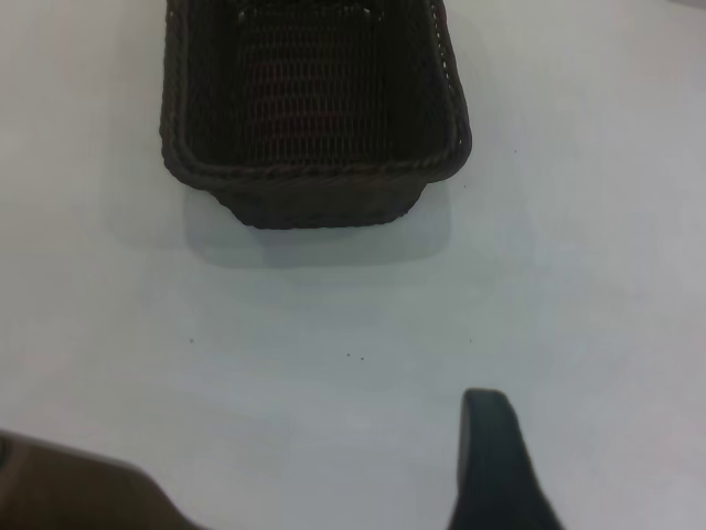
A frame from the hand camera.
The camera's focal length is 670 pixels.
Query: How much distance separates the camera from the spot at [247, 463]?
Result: I'd say 41.7 cm.
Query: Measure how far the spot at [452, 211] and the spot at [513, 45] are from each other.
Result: 20.6 cm
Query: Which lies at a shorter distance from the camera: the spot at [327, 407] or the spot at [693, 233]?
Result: Looks like the spot at [327, 407].
